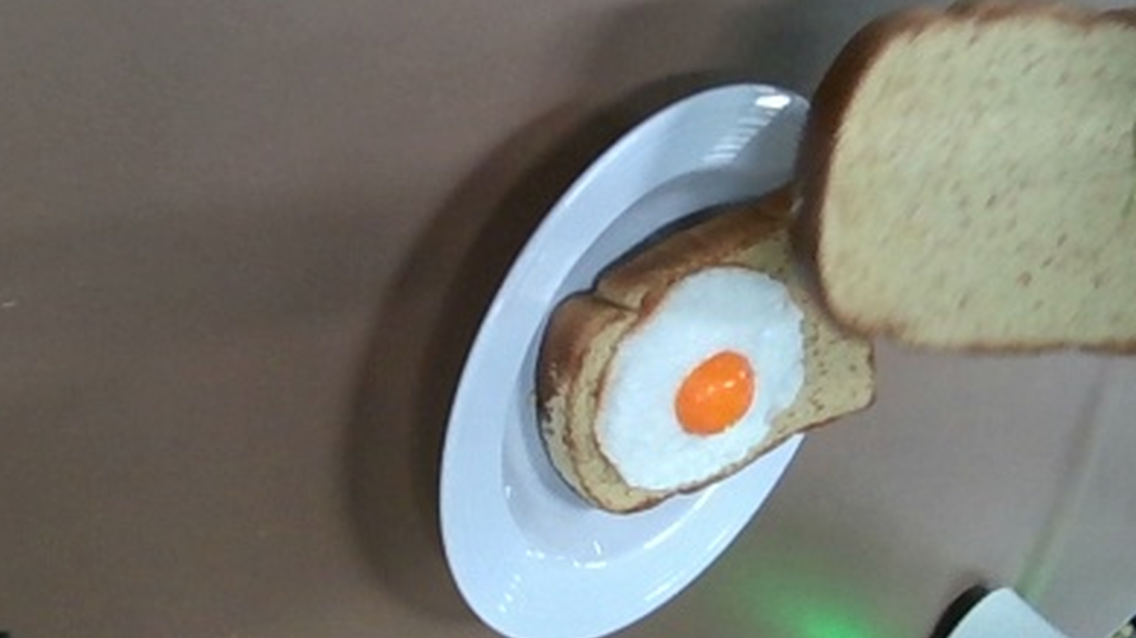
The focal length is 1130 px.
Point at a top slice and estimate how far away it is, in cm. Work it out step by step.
Pixel: (1003, 184)
Endpoints: (1005, 351), (1011, 1)
Span in pixels = √((1011 - 1005)² + (351 - 1)²) = 350 px
True span ≈ 12.1 cm
Depth = focal length × true span / span in pixels = 1130 × 12.1 / 350 = 39.1 cm
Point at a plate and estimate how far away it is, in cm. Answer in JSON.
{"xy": [549, 569], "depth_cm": 41.3}
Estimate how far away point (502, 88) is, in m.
0.353
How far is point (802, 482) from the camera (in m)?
0.585
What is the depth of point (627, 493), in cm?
42.4
